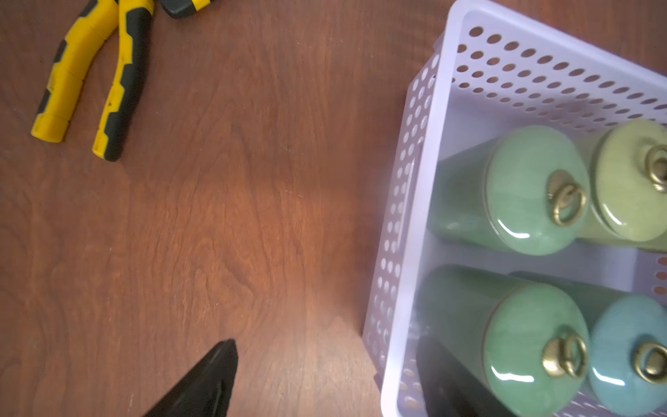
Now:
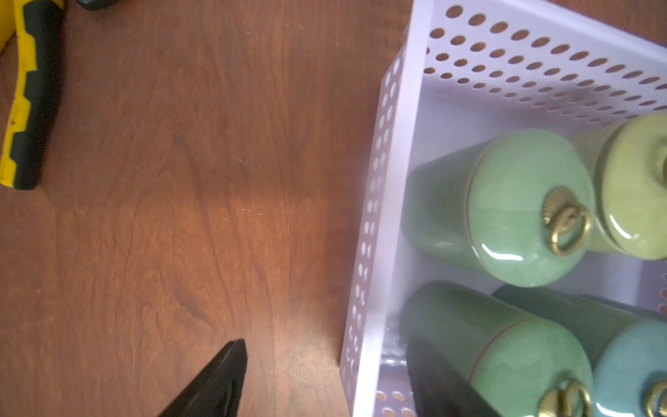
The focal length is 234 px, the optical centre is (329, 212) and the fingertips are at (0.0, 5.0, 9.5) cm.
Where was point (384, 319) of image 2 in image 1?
[415, 285]
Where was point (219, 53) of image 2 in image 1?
[273, 58]
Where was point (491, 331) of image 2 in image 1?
[500, 295]
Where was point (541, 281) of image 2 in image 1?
[547, 251]
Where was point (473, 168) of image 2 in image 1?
[490, 155]
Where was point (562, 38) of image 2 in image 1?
[562, 57]
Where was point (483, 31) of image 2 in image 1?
[498, 48]
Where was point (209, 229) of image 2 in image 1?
[256, 206]
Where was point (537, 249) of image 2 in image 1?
[543, 220]
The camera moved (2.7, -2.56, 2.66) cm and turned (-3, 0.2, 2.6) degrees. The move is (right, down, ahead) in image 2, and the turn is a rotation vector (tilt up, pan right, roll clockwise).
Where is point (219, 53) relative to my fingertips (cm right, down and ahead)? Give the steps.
Same point in image 1: (273, 58)
Lens distortion: small
Without the rotation = (273, 58) rotated by (3, -0.2, -2.6) degrees = (263, 43)
Parallax in x = 263 - 219 = 44 px
Pixels from centre = 263 - 329 = -66 px
Depth = (focal length * move right - pixels from centre * move ahead) / parallax = (234 * 2.7 - (-66) * 2.66) / 44 = (631.8 - (-175.56)) / 44 = 807.36 / 44 = 18.3 cm
Right of the camera ~ -8.7 cm
Down from the camera ~ -11.7 cm
Offset = (right, down, depth) - fingertips = (-8.7, -11.7, 18.3) - (0.0, 5.0, 9.5) = (-8.7, -16.7, 8.8) cm
Would closing now pinch that exact spot? no
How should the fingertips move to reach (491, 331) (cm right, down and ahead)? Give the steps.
Same point in image 1: (500, 295)
Lens distortion: small
Without the rotation = (500, 295) rotated by (3, -0.2, -2.6) degrees = (499, 274)
Parallax in y = 274 - 331 = -57 px
Pixels from centre = 274 - 212 = 62 px
Depth = (focal length * move down - pixels from centre * move ahead) / parallax = (234 * (-2.56) - 62 * 2.66) / (-57) = (-599.04 - 164.92) / (-57) = -763.96 / (-57) = 13.4 cm
Right of the camera ~ 9.3 cm
Down from the camera ~ 6.4 cm
Offset = (right, down, depth) - fingertips = (9.3, 6.4, 13.4) - (0.0, 5.0, 9.5) = (9.3, 1.4, 3.9) cm
Would closing now pinch that exact spot? no
